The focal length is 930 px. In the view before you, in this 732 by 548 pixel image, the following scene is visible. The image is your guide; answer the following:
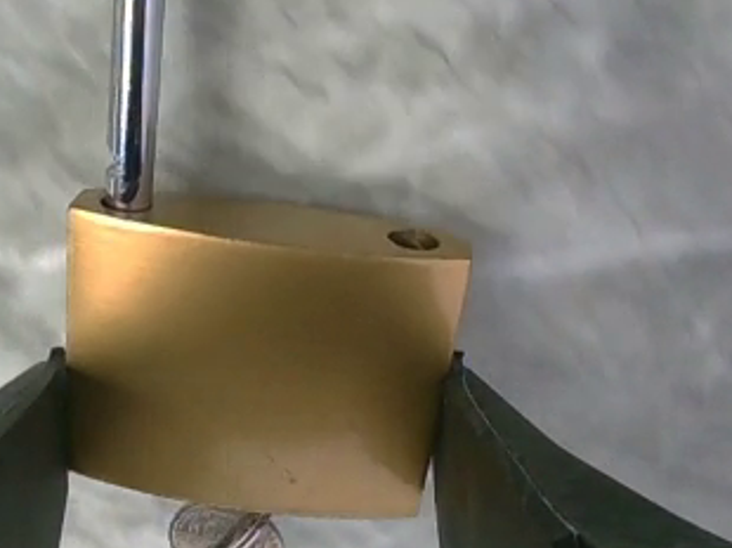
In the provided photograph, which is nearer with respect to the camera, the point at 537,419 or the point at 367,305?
the point at 367,305

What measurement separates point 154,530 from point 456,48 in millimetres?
116

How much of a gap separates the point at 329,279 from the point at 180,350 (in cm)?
2.5

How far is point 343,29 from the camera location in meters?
0.134

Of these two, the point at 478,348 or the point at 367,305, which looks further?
the point at 478,348

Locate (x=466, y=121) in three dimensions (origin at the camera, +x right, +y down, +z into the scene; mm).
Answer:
(15, -23, 142)

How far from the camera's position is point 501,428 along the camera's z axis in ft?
0.369

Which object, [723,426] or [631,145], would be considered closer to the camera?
[631,145]

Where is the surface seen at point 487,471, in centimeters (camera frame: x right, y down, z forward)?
(1.3, 2.2, 10.4)

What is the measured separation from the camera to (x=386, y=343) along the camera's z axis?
0.139m

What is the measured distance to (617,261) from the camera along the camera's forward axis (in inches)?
6.09

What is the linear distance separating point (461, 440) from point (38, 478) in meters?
0.056

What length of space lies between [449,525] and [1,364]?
9.1 centimetres

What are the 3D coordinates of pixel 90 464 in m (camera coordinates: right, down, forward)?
(-0.043, 0.030, 0.143)

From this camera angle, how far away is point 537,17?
134 mm

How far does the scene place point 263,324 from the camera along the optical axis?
13.5 centimetres

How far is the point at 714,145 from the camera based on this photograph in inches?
5.66

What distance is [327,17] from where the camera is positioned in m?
0.133

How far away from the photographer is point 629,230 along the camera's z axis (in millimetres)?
152

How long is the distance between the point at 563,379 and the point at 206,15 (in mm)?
87

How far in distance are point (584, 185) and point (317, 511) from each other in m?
0.066
